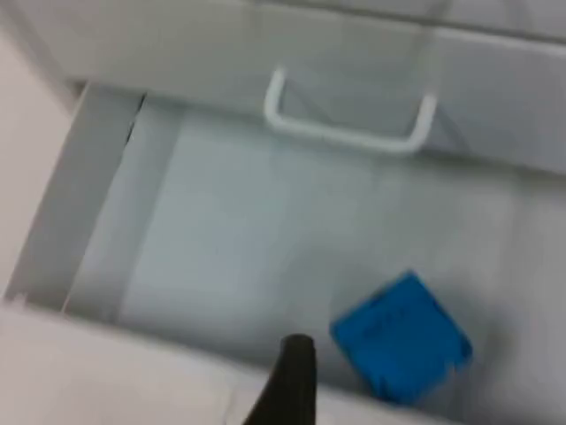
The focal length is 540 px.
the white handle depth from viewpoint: 24.3cm
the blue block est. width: 5.0cm
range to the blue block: 25.5cm
